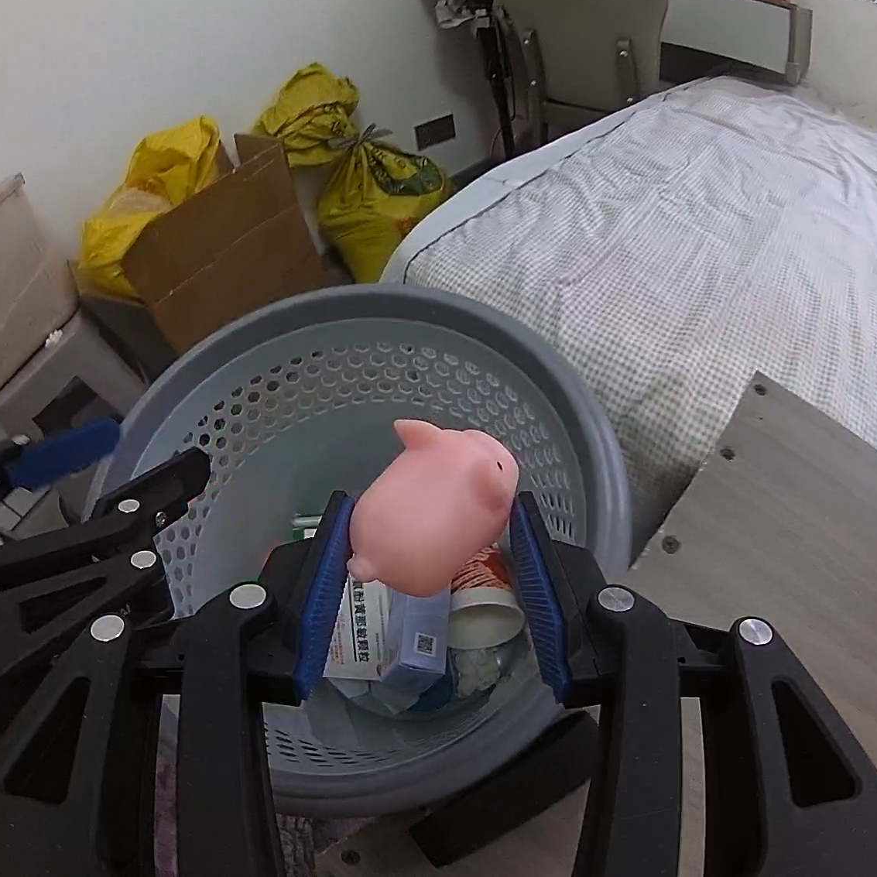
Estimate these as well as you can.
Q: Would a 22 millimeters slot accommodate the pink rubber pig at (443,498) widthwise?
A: no
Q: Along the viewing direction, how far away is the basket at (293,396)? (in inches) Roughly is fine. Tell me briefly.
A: The camera sees the basket at (293,396) at a depth of 12 inches.
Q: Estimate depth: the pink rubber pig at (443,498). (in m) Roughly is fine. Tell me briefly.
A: The pink rubber pig at (443,498) appears at a camera distance of 0.11 meters.
